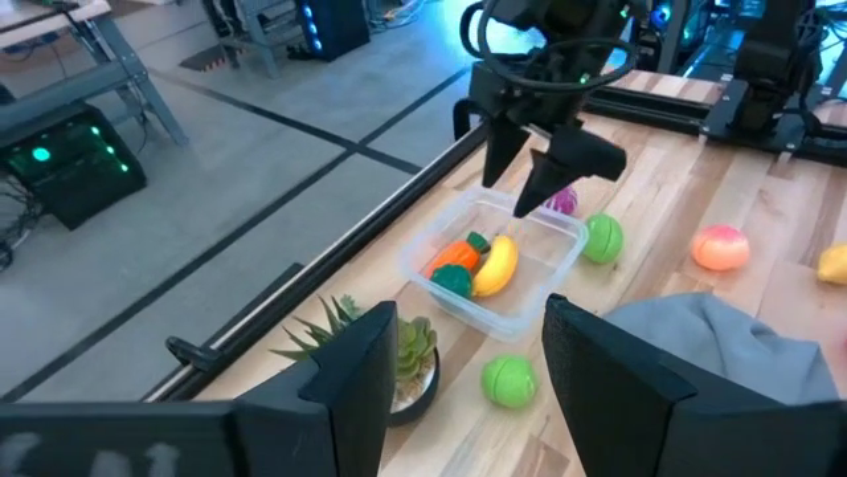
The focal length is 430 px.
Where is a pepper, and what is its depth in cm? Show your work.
Position in the image: (463, 252)
Edge pixels: (445, 247), (469, 271)
Apparent size = √((469 - 445)² + (271 - 247)²) = 34 px
Actual size ≈ 4.1 cm
Depth = focal length · actual size / apparent size = 430 · 4.1 / 34 = 51.9 cm
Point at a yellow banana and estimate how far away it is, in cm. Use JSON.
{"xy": [495, 273], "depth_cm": 50.3}
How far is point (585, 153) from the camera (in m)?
0.341
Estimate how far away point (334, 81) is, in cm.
310.4
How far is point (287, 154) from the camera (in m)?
2.473
